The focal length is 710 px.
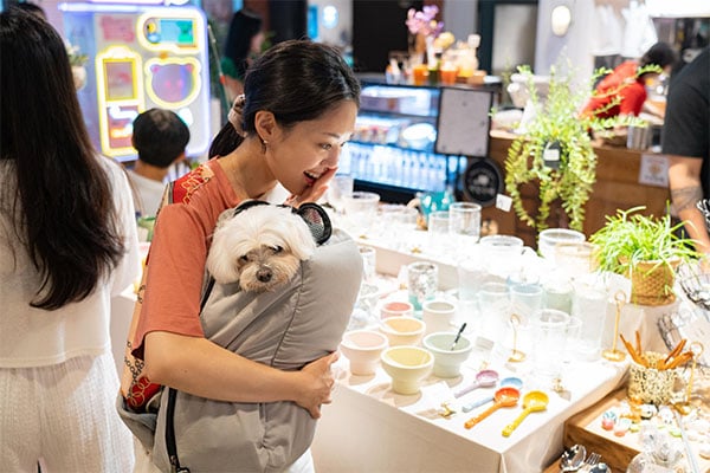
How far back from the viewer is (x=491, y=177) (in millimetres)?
4324

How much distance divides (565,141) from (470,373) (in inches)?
46.3

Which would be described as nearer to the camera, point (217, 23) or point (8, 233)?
point (8, 233)

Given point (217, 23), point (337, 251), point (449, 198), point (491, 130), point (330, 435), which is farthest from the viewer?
point (217, 23)

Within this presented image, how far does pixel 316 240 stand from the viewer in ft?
4.26

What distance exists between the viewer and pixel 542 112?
2.88 m

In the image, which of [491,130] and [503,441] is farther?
[491,130]

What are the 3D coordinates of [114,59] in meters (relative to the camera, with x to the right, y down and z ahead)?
(-1.65, -1.21, 4.85)

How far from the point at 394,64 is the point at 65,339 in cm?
363

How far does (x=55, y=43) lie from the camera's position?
164cm

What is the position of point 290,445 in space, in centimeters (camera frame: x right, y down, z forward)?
(-12, 39, 133)

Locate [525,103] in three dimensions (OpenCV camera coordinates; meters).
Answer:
(0.96, -0.75, 3.96)

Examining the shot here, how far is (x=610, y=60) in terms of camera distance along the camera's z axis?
5074mm

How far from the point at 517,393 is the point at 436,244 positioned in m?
0.93

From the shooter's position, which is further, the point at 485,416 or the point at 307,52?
the point at 485,416

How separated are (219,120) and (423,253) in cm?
322

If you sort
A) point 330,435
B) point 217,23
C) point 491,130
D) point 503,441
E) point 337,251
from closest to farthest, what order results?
1. point 337,251
2. point 503,441
3. point 330,435
4. point 491,130
5. point 217,23

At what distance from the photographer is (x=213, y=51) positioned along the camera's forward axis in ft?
17.9

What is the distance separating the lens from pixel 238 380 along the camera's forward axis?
4.06 ft

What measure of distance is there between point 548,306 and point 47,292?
1.38 meters

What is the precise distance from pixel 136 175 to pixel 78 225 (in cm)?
162

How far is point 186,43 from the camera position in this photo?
5.20 meters

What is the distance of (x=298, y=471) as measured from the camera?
4.72 feet
